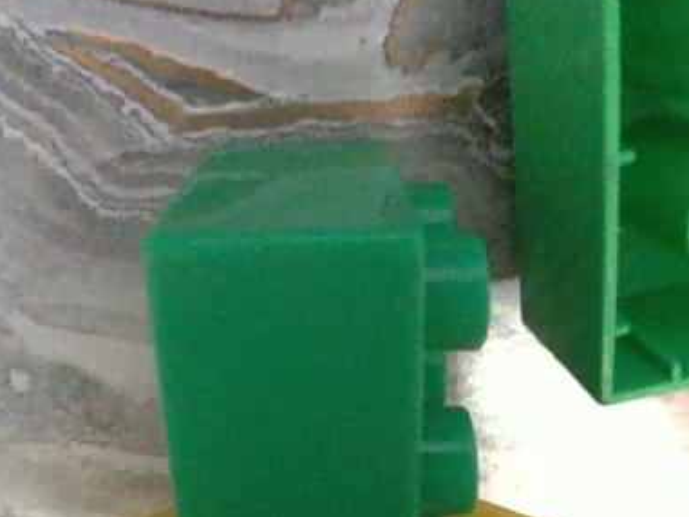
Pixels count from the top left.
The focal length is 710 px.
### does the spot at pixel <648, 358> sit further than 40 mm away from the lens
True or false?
True

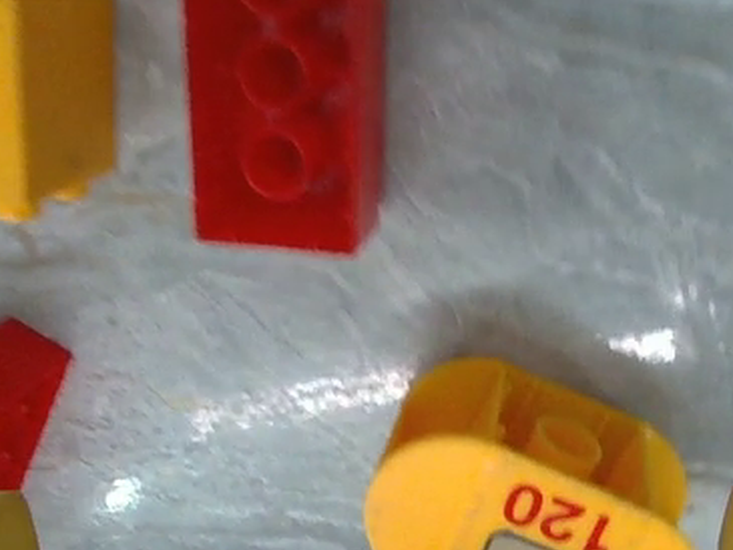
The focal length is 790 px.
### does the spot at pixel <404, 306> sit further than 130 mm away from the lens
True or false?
True

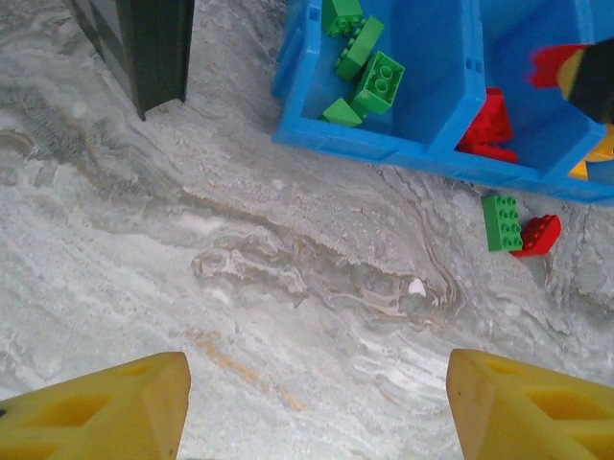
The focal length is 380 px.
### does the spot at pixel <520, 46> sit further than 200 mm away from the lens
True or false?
True

